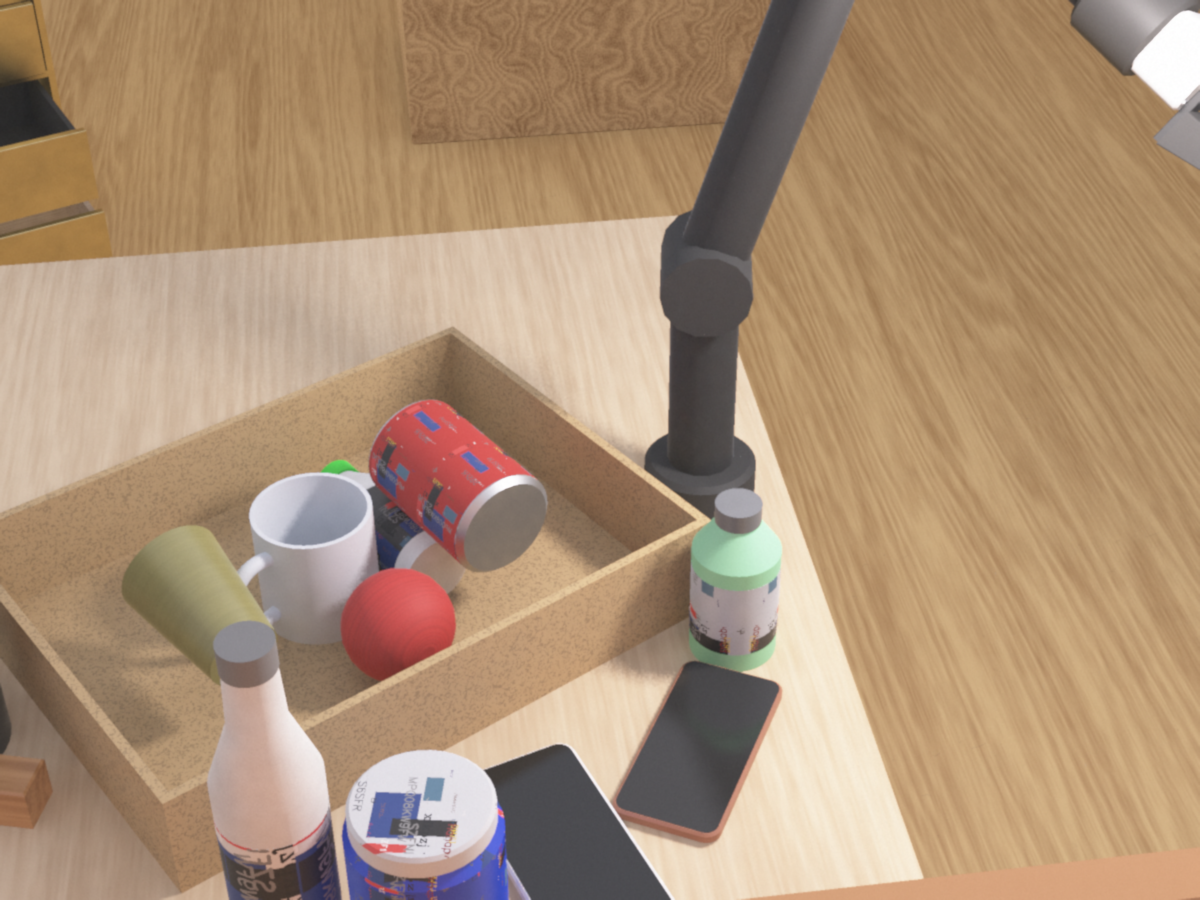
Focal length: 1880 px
real distance the bottle at (735, 585) to the can at (457, 485) (m):
0.2
real distance the surface at (100, 369) to the phone at (698, 752) (m):
0.6
real distance the surface at (211, 527) to the cup at (189, 593) (m):
0.2
real distance the surface at (803, 282) to the surface at (595, 411) (m):
1.4
